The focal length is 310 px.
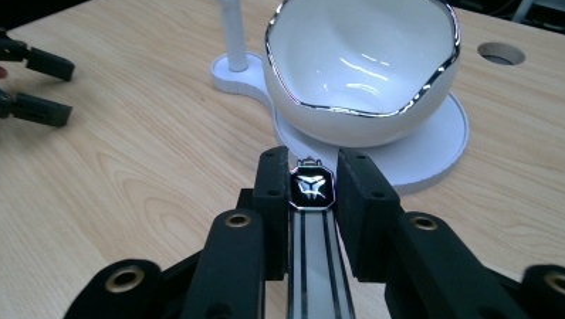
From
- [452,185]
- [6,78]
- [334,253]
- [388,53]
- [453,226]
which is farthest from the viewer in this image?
[6,78]

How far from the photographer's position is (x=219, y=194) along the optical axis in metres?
0.240

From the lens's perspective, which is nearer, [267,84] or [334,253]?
[334,253]

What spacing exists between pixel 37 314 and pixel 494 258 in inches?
11.38

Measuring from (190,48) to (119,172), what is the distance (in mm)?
193

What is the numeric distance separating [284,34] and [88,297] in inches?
9.16

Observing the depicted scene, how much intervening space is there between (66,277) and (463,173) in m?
0.296

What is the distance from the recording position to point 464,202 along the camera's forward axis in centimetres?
22.5

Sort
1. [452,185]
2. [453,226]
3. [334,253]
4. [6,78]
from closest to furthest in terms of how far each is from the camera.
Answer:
[334,253], [453,226], [452,185], [6,78]

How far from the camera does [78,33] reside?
0.424m

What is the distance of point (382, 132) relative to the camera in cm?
19.8

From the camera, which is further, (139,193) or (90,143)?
(90,143)

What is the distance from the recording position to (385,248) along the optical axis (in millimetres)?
78

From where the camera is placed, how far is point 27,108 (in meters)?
0.271

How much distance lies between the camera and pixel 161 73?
35.2cm

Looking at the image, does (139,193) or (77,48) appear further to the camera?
(77,48)

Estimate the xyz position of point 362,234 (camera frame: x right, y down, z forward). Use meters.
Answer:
(0.020, 0.019, 0.077)

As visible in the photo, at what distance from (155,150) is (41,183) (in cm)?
9.3

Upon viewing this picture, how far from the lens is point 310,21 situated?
0.257m

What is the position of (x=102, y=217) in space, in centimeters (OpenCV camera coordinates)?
(-13.4, 4.4, 23.1)

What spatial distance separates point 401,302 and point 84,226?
234 mm

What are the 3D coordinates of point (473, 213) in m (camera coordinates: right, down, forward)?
(0.138, 0.039, 0.218)

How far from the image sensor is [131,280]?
6.1 centimetres
